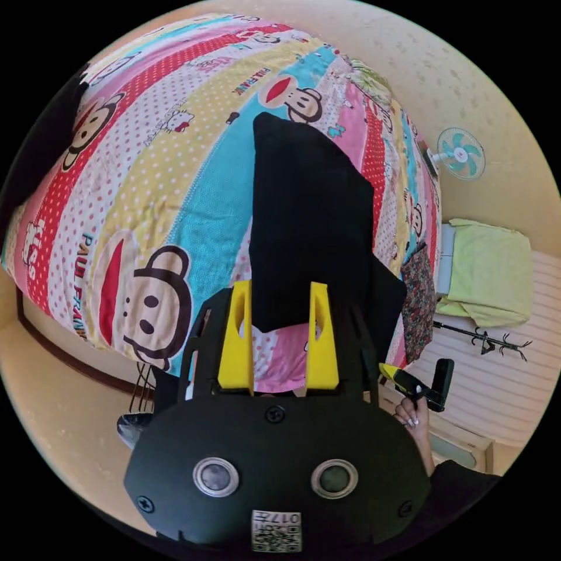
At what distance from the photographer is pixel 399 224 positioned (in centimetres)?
48.9

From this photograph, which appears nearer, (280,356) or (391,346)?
(280,356)

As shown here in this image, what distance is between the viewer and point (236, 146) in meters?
0.231

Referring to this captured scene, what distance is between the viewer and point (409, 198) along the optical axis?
0.539 metres

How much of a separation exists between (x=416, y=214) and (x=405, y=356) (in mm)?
698

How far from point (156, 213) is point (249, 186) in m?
0.160

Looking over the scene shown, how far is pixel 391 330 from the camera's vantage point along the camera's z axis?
1.476 feet

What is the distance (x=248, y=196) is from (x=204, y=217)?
0.083 metres

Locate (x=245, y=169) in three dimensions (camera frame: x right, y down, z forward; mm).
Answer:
(-68, -207, 247)

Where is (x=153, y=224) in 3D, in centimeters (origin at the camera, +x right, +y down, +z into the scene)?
(-19.7, -9.2, 19.2)

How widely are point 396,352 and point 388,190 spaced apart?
2.173 ft

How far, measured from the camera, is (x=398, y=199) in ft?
1.582

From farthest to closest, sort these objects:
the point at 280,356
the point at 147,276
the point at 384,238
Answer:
the point at 384,238 > the point at 280,356 > the point at 147,276

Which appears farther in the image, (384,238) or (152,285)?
(384,238)

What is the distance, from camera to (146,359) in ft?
0.643

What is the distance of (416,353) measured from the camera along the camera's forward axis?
0.688 m

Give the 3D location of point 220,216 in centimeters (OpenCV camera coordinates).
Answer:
(-10.4, -11.2, 24.2)

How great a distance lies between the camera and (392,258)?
480 millimetres

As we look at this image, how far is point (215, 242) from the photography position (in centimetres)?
24.5

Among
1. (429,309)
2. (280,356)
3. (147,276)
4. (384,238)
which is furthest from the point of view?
(429,309)

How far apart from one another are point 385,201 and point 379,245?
0.160 m

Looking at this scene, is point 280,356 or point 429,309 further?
point 429,309

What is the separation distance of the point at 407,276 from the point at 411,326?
26.2 cm
